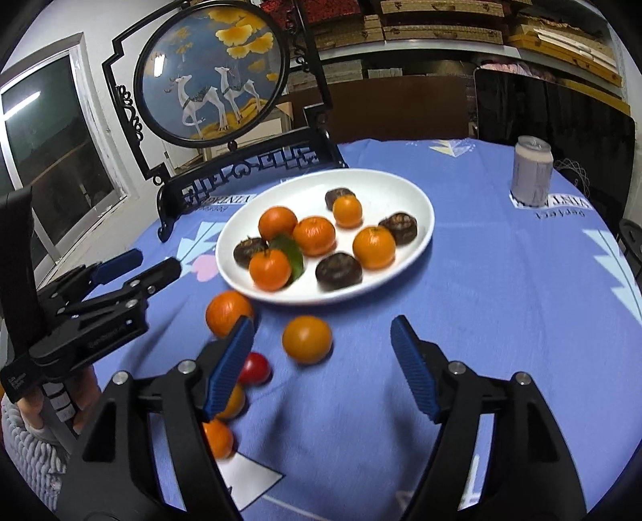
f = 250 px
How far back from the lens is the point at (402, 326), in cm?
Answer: 10.2
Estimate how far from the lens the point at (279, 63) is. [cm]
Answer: 33.4
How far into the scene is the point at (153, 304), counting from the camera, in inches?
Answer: 11.0
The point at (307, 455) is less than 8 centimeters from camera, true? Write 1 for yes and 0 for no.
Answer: 0
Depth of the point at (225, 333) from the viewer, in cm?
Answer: 18.8
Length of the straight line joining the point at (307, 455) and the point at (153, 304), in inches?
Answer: 11.0
